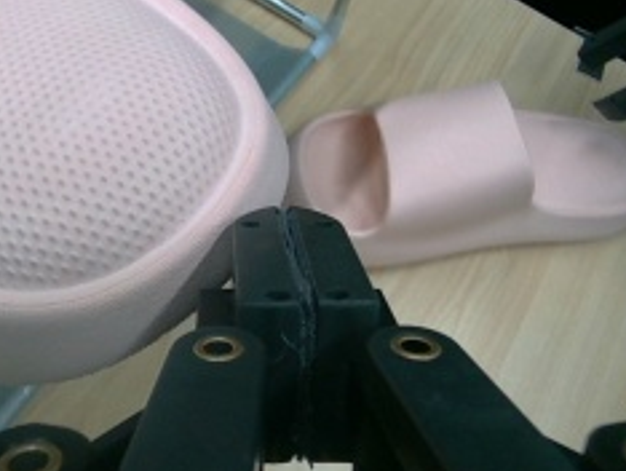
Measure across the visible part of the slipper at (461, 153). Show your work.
True span: about 9.6 cm
Endpoints: (454, 93), (474, 249)
Apparent span = sqrt((474 - 454)^2 + (249 - 93)^2) = 157 px
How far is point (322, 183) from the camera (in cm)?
34.6
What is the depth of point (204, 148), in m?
0.155
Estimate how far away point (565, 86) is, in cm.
45.1
